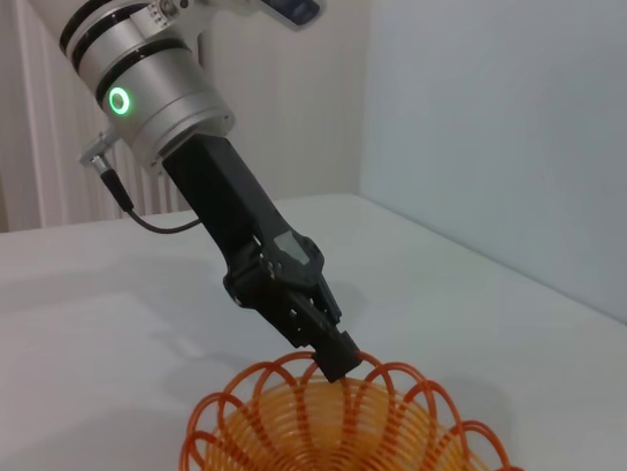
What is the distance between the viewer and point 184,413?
0.397 metres

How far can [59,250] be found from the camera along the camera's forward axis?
2.125ft

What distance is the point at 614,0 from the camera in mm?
474

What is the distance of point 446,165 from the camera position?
0.664 meters

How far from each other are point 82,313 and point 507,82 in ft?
1.252

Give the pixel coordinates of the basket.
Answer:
(350, 458)

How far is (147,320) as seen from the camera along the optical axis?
1.664 ft

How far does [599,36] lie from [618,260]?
0.517 ft

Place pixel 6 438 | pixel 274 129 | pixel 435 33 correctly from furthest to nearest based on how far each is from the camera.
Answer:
pixel 274 129, pixel 435 33, pixel 6 438

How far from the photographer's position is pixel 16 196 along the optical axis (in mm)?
1683

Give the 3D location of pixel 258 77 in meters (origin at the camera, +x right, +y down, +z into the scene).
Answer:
(-0.101, -0.289, 1.286)

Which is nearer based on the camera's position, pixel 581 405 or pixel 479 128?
pixel 581 405

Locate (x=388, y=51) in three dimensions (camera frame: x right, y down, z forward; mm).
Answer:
(79, -193, 737)

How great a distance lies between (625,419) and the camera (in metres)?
0.399

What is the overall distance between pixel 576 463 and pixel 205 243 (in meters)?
0.404

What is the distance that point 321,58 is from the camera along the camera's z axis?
104.9cm

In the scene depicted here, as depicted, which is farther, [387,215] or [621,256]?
[387,215]

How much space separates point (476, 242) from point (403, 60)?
8.12 inches
